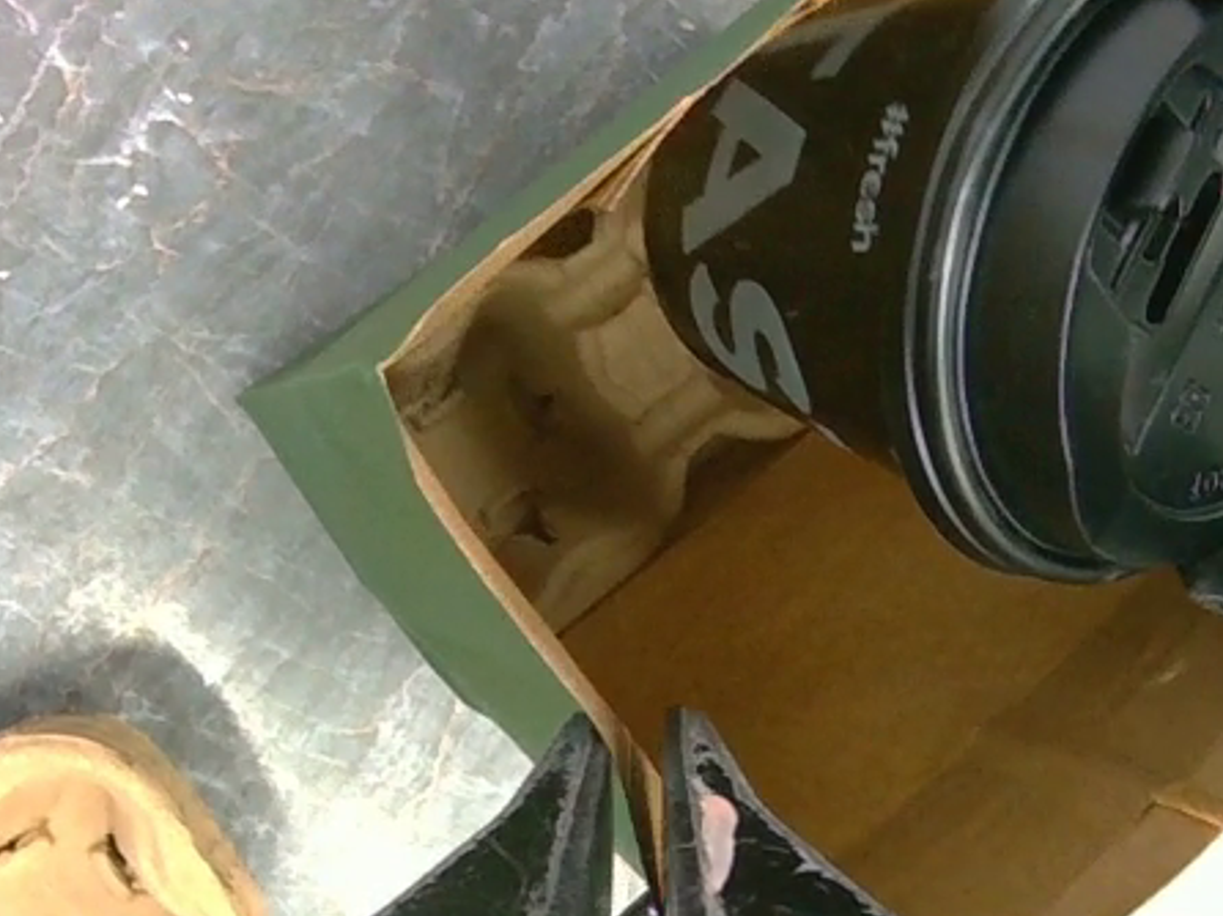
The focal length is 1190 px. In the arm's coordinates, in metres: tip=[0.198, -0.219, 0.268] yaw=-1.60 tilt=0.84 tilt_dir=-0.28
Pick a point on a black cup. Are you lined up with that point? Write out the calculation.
Black cup: at (1029, 196)
Spot straight below the gripper: (435, 578)
Offset right in the picture: about 0.041 m
Offset up in the picture: about 0.063 m
Picture right, in the arm's axes = (cos(yaw), sin(yaw)) = (cos(-1.60), sin(-1.60)) = (-0.029, -1.000)
Picture up, in the arm's axes = (-sin(yaw), cos(yaw)) = (1.000, -0.029)
Move = offset right * picture right + offset up * picture up = 0.041 * (-0.029, -1.000) + 0.063 * (1.000, -0.029) = (0.062, -0.043) m
New position = tip + move = (0.198, -0.219) + (0.062, -0.043) = (0.260, -0.262) m
Length of the move = sqrt(0.062^2 + (-0.043)^2) = 0.075 m
Lined up (within 0.02 m)? 0.075 >= 0.02, so no
